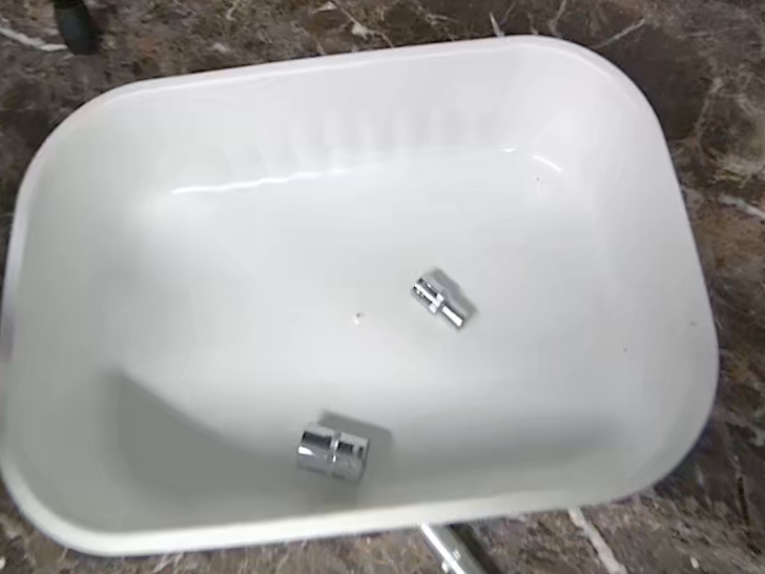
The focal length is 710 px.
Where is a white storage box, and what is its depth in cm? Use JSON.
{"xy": [146, 184], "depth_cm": 31.3}
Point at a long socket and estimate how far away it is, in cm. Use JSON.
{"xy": [467, 573], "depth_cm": 26.6}
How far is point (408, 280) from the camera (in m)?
0.310
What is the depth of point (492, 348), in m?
0.297
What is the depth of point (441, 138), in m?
0.321
